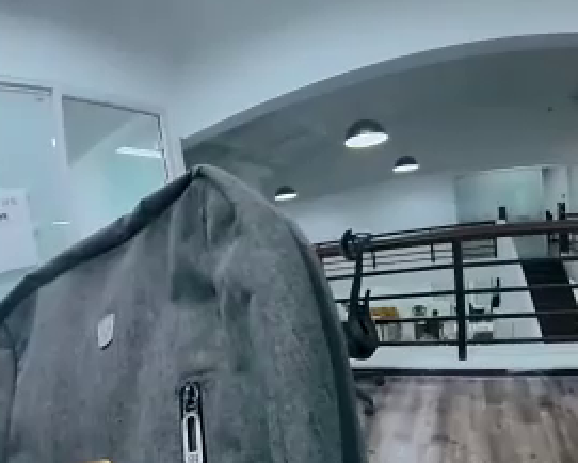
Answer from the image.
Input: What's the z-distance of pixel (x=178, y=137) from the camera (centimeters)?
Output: 287cm
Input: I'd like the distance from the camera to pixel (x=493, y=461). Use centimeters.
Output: 98cm
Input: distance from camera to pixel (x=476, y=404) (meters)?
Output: 1.44m
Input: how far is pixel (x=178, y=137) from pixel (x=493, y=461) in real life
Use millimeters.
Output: 3205mm
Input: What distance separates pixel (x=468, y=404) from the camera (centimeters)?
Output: 145cm
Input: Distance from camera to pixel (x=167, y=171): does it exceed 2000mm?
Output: yes
